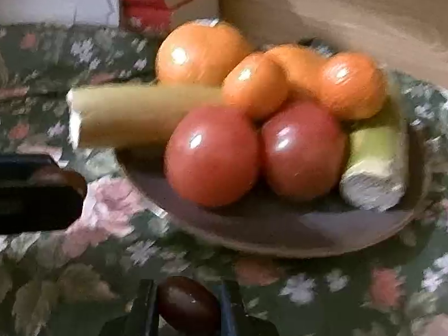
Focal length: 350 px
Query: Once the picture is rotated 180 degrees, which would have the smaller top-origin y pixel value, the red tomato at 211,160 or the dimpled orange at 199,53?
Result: The red tomato.
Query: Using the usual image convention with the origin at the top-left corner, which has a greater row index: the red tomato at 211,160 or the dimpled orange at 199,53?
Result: The red tomato.
